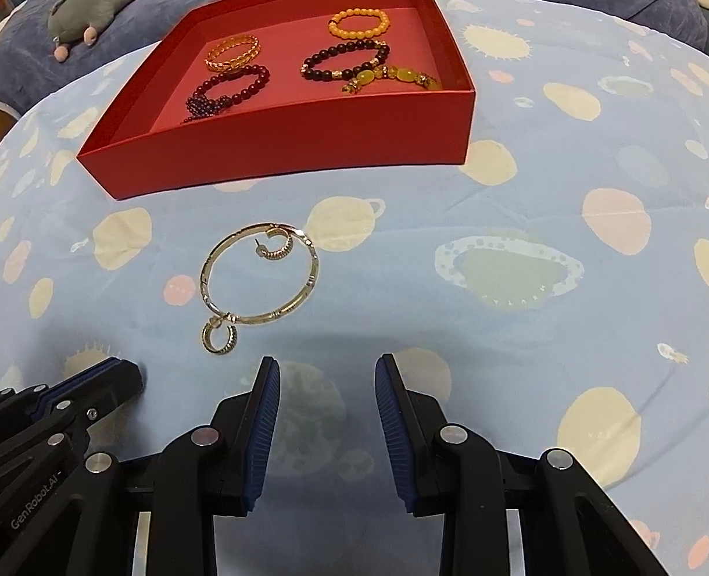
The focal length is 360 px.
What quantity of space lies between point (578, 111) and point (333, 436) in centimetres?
25.3

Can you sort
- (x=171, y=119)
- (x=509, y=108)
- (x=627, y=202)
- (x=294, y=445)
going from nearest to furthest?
1. (x=294, y=445)
2. (x=627, y=202)
3. (x=509, y=108)
4. (x=171, y=119)

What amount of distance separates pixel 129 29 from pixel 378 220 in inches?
39.02

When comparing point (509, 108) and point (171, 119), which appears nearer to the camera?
point (509, 108)

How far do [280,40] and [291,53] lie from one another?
0.115 ft

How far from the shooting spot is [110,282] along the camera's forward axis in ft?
0.609

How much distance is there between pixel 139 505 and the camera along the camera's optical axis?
6.2 cm

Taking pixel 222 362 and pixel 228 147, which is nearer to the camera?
pixel 222 362

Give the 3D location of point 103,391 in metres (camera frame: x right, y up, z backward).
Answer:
(-0.108, -0.046, -0.124)

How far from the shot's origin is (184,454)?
6.8 cm

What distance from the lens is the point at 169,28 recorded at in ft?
2.084

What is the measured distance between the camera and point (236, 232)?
0.186 meters

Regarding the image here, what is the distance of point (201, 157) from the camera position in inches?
7.19

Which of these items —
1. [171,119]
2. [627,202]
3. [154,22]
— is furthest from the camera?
[154,22]

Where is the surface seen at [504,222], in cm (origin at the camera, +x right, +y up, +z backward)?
(7.5, 3.2, -16.7)

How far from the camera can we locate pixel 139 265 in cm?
18.8

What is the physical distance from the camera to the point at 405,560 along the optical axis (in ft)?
0.362

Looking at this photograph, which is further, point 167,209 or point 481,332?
point 167,209

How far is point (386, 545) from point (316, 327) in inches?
3.88

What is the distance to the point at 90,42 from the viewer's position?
627 millimetres

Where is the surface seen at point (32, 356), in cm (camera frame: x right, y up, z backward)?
(-22.0, -5.0, -17.1)

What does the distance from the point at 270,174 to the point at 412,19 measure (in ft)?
0.737

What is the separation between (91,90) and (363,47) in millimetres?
385
